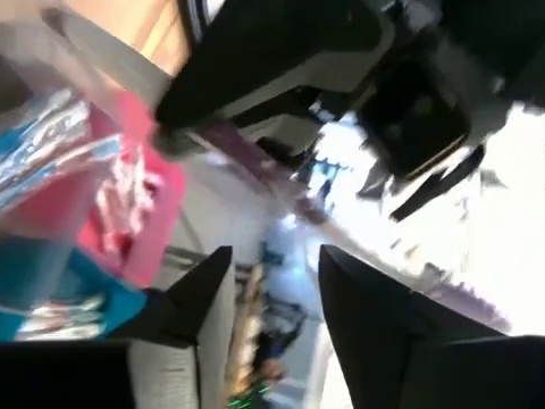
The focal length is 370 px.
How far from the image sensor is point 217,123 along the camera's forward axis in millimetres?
118

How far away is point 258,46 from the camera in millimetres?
123

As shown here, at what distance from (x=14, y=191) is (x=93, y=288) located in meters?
0.266

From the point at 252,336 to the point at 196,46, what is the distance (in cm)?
313.2

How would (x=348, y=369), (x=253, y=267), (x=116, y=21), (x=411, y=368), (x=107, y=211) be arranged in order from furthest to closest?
(x=253, y=267), (x=107, y=211), (x=116, y=21), (x=348, y=369), (x=411, y=368)

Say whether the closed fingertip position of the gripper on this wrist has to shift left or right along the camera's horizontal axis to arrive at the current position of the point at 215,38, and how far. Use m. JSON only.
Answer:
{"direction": "left", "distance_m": 0.023}

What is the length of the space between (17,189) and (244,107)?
0.826ft

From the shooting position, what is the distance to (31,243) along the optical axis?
1.046 ft

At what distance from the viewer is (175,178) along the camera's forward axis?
0.612m

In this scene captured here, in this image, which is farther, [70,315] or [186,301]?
[70,315]

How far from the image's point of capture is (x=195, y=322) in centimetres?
6.4

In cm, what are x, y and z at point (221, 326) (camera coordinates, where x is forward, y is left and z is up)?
(8.4, 1.2, -2.8)

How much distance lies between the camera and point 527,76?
0.179m

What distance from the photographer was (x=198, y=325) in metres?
0.063

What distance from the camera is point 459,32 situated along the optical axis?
0.181 metres

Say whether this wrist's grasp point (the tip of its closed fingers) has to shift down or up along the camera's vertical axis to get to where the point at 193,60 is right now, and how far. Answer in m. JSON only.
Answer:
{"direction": "up", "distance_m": 0.063}

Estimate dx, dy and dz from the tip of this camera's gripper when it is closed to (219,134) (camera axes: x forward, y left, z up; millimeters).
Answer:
(9, 21, 40)

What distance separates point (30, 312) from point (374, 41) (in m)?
0.309

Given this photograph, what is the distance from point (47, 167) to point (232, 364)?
2.839 m

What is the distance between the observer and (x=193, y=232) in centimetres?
352.5

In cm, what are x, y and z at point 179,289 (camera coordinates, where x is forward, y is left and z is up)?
(7.7, 2.0, -1.8)

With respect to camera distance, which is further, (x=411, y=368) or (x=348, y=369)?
(x=348, y=369)

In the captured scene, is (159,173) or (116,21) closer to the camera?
(116,21)

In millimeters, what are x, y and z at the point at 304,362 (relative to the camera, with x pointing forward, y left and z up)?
(3571, -303, -1516)

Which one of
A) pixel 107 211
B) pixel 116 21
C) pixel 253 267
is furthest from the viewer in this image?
pixel 253 267

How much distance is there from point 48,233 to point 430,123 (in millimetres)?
319

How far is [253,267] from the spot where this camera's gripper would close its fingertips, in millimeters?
3169
